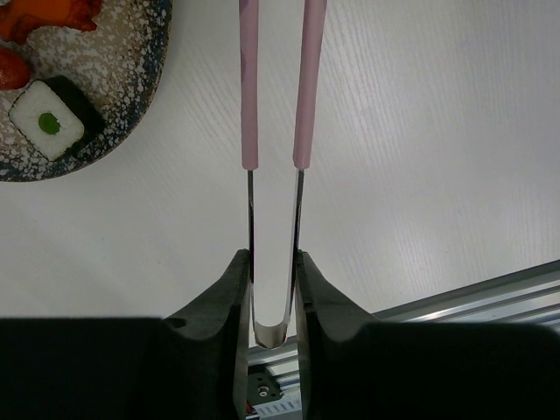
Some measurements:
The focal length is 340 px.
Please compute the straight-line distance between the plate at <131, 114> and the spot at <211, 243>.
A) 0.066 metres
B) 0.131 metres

B)

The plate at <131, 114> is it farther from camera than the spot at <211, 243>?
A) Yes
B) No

B)

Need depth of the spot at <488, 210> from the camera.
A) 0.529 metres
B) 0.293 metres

B)

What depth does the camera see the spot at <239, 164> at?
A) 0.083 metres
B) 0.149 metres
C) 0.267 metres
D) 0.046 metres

C)

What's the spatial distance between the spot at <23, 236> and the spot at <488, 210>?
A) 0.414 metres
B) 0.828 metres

A)

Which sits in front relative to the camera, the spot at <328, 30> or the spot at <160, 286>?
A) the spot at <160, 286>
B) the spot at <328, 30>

B)

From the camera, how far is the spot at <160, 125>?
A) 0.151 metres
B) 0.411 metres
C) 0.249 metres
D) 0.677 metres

C)

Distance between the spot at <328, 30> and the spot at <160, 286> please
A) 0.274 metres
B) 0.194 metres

A)

